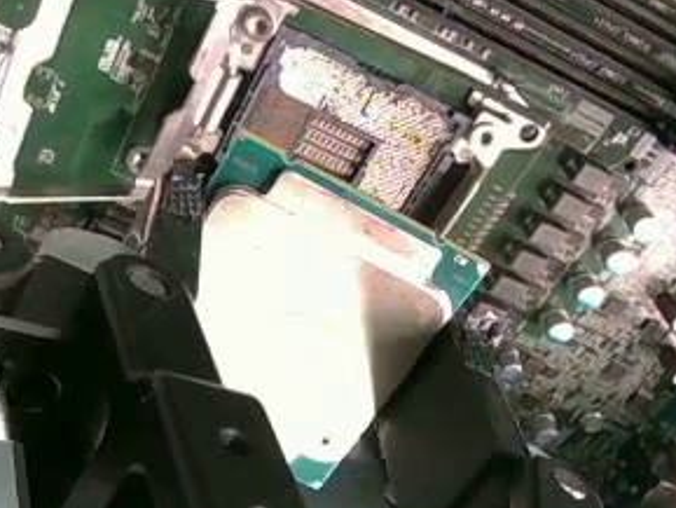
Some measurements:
**Question:** Give me the depth of the point at (x=438, y=424). Report lengths in centimetres.
**Answer:** From the lens, the point at (x=438, y=424) is about 14.4 cm away.

**Question:** Give me the depth of the point at (x=522, y=111). Report lengths in centimetres.
**Answer:** From the lens, the point at (x=522, y=111) is about 26.6 cm away.

**Question:** Give me the depth of the point at (x=167, y=139). Report lengths in centimetres.
**Answer:** From the lens, the point at (x=167, y=139) is about 25.3 cm away.

**Question:** Give me the depth of the point at (x=169, y=160). Report lengths in centimetres.
**Answer:** From the lens, the point at (x=169, y=160) is about 26.0 cm away.

